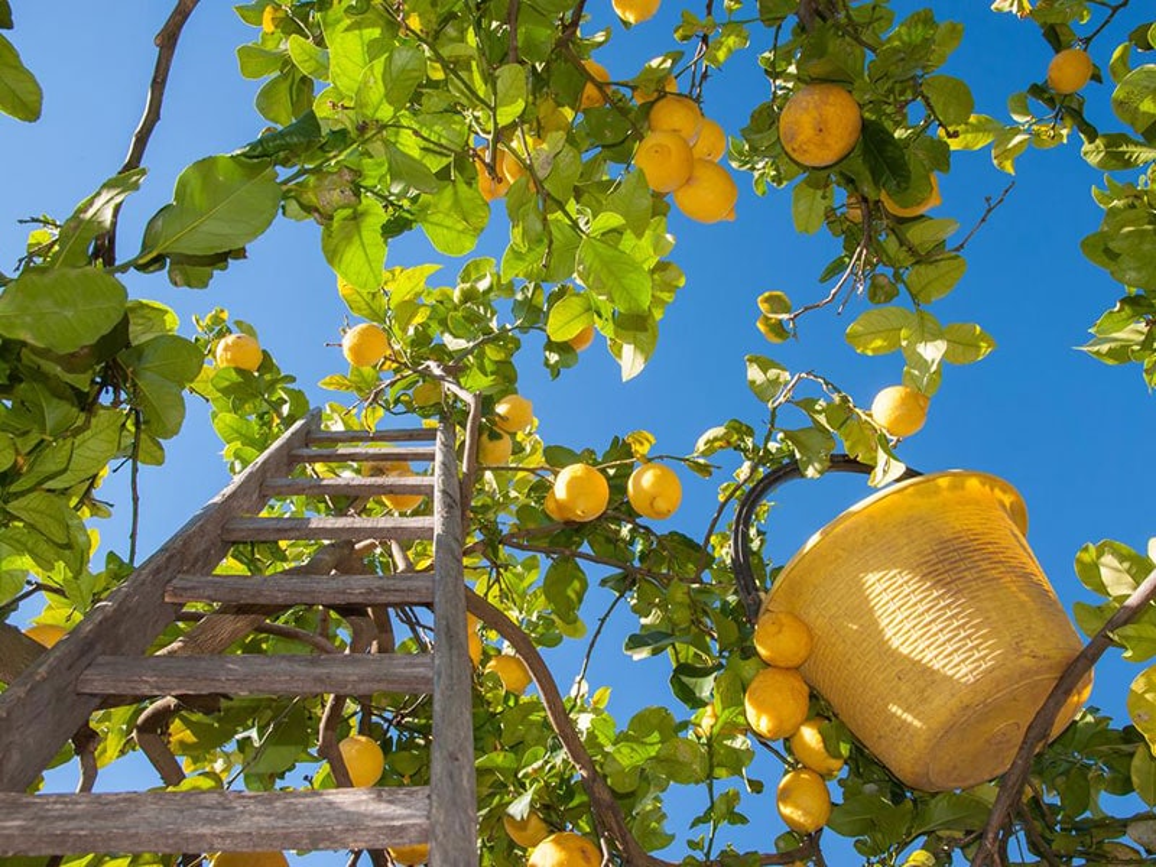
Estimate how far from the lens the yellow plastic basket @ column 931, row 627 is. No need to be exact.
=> Estimated at 55 in.
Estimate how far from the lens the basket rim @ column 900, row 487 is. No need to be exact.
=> Estimated at 57 in.
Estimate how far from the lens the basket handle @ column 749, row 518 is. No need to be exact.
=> Estimated at 62 in.
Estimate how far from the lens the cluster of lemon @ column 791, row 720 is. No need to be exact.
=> Estimated at 59 in.
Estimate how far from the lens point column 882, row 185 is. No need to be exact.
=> Estimated at 56 in.
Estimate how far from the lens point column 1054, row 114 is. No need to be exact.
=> Estimated at 68 in.
